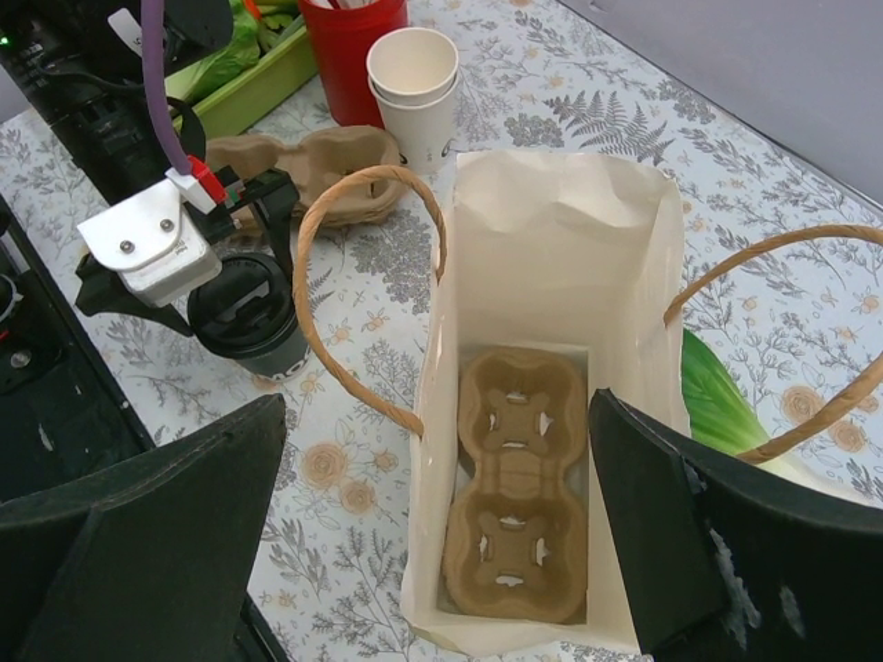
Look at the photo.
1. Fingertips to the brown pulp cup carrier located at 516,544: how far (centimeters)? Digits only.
33.6
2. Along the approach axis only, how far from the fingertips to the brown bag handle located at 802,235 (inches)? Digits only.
2.5
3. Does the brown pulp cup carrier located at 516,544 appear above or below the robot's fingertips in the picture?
below
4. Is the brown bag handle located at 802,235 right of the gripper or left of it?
right
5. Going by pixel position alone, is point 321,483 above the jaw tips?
no
